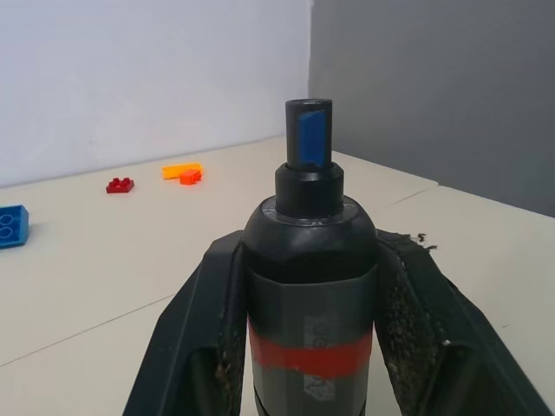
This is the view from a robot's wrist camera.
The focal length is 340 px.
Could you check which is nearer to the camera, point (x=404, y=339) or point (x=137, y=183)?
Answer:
Point (x=404, y=339) is nearer.
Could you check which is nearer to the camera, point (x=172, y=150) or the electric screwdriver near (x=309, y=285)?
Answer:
The electric screwdriver near (x=309, y=285) is nearer.
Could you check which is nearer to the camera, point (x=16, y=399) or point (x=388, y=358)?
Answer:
Point (x=388, y=358) is nearer.
